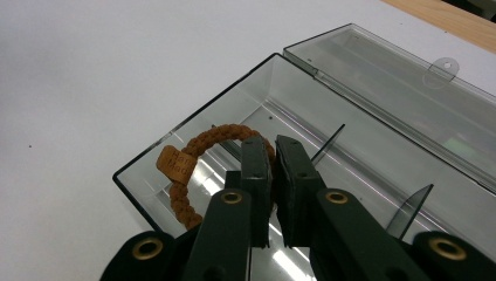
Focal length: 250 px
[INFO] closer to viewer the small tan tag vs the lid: small tan tag
